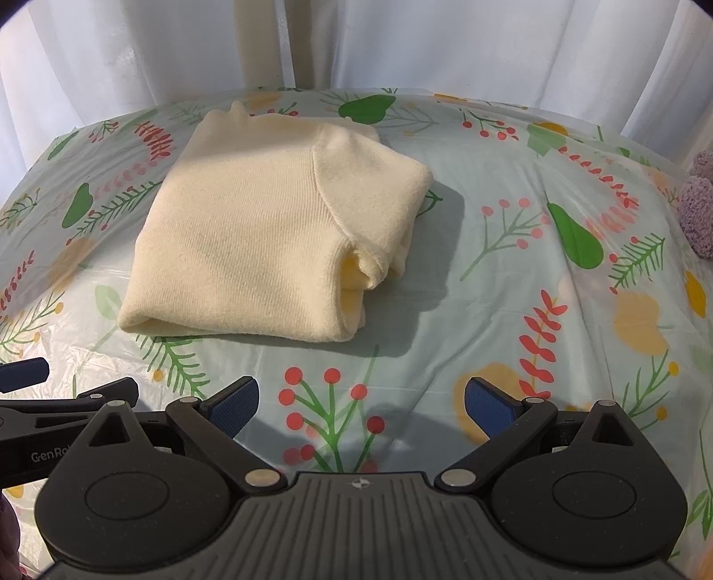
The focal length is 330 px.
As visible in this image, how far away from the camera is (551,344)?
22.8cm

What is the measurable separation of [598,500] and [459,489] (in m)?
0.028

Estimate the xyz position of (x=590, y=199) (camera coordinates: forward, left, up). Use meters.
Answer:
(0.304, -0.266, 0.119)

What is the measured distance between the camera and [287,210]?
0.749 feet

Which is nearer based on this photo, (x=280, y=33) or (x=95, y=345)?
(x=95, y=345)

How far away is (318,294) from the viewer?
0.197m

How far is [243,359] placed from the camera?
8.77 inches

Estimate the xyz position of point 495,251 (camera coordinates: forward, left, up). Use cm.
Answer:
(26.8, -11.6, 4.3)

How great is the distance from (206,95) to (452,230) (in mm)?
435

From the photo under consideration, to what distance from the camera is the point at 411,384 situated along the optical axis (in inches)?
8.43

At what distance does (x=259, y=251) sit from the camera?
21.9cm

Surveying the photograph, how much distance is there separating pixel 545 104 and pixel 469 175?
30.2 cm

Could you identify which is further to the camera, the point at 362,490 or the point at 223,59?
the point at 223,59

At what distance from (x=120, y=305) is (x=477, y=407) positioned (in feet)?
0.942

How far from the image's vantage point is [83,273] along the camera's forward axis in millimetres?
258

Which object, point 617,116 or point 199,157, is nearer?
point 199,157

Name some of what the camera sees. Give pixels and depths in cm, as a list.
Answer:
- tablecloth (557, 268): 25.8 cm

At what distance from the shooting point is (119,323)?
8.10 inches
